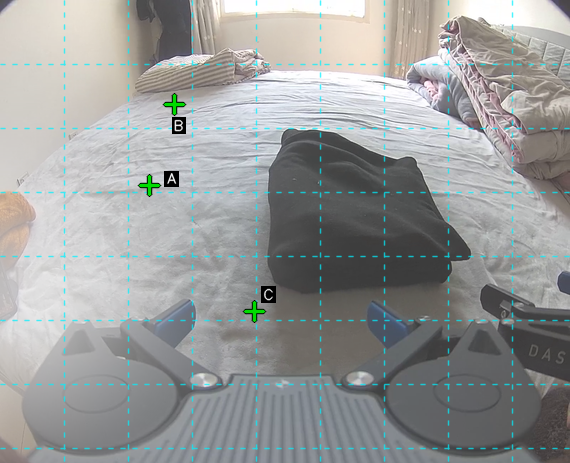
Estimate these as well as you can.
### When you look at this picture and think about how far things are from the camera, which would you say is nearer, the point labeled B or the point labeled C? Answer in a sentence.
The point labeled C is nearer.

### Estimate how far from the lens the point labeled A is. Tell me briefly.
Around 44.5cm.

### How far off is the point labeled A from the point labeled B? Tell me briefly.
Straight line: 65.0cm.

